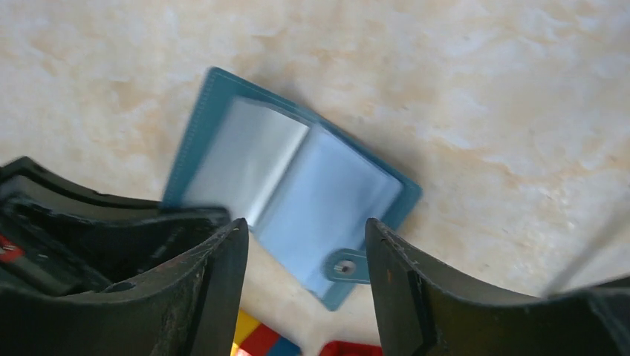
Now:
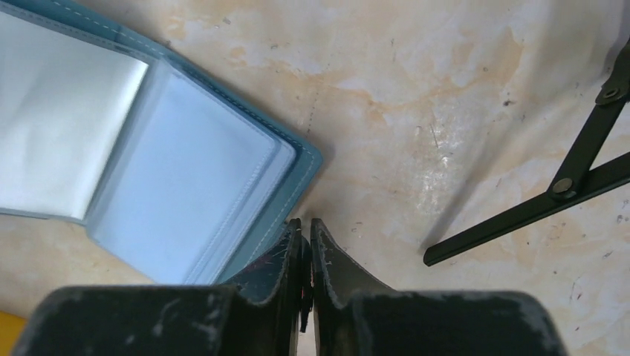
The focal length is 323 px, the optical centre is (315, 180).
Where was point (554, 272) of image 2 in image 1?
out of view
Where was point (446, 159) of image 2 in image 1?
[571, 225]
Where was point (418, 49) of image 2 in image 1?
[553, 139]
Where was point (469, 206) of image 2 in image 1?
[590, 267]
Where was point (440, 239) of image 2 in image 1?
[558, 290]
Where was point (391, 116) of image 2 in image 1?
[524, 185]
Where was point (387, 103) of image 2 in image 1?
[522, 176]
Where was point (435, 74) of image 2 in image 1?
[566, 158]
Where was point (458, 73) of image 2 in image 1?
[587, 160]
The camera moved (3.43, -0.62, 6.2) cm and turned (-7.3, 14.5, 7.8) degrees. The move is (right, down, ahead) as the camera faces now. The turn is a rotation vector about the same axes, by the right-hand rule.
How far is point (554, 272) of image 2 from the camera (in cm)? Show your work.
Match in image 1: out of view, so can't triangulate
Estimated depth ≈ 15.0 cm
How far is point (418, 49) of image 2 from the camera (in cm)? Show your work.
Match in image 1: (553, 139)
Lens distortion: small
With the camera's turn undone = (553, 139) rotated by (7.3, -14.5, -7.8) degrees = (440, 81)
Shift in y = 81 − 49 = 32 px
Pixels from centre = 81 − 180 = -99 px
Depth = (focal length × move down − pixels from centre × move ahead) / shift = (323 × (-0.62) − (-99) × 6.2) / 32 = (-200.26 − (-613.8)) / 32 = 413.54 / 32 = 12.9 cm
